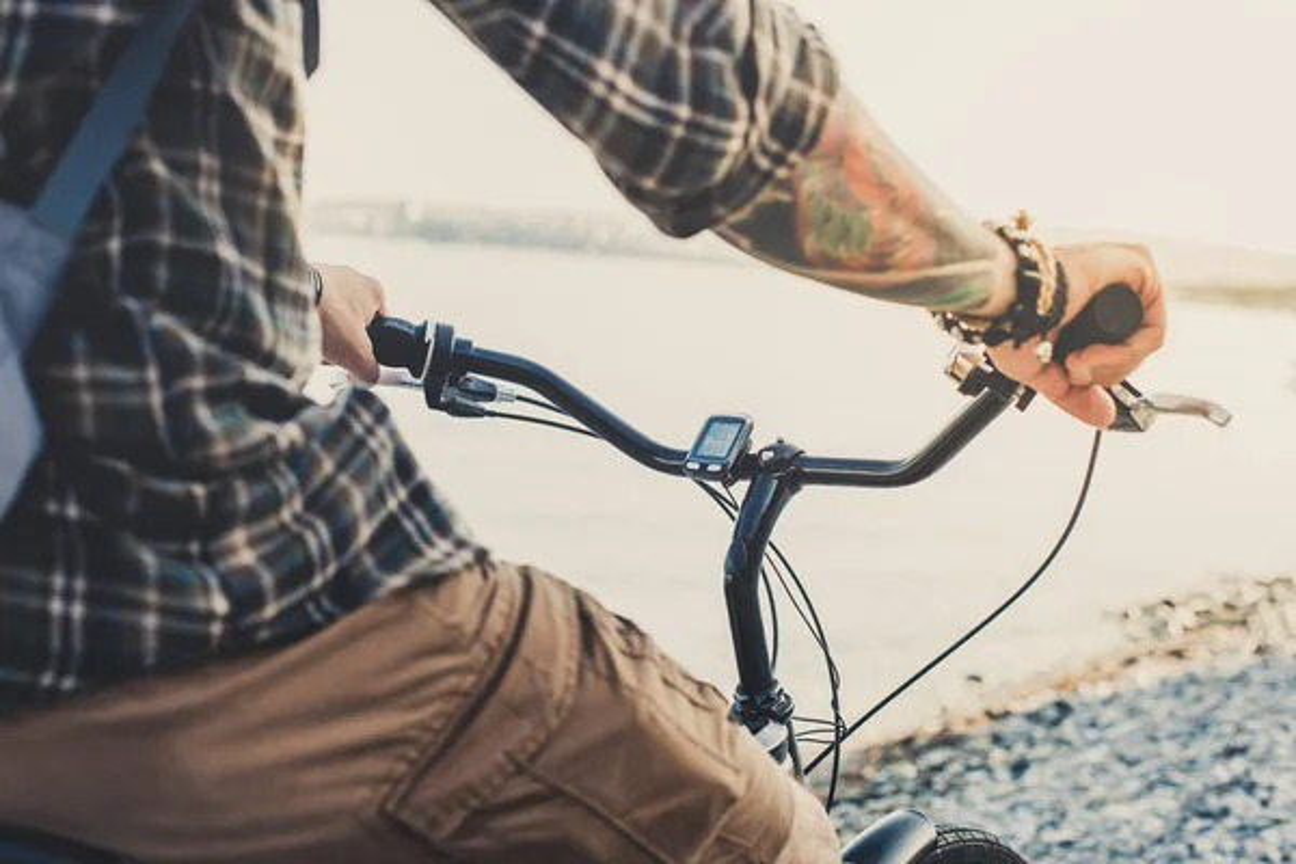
- Could you tell me the width of the black handlebar grip near (1102,322), in m? Answer in JSON.
- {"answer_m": 0.04}
- How long do you think the bicycle handlebar is, in m? Answer in JSON.
- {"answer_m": 0.65}
- how far away is the bicycle handlebar from the camera in this shot
[m] Answer in JSON.
- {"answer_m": 1.89}
- What depth would a depth sensor at the camera report for the pocket on shorts, in m? Answer in JSON.
- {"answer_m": 1.36}
- I need the length of the pocket on shorts. [m] Answer in JSON.
- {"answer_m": 0.18}
- Tell me the distance from the viewpoint to the black handlebar grip near (1102,322). [m] Answer in JSON.
- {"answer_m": 1.53}
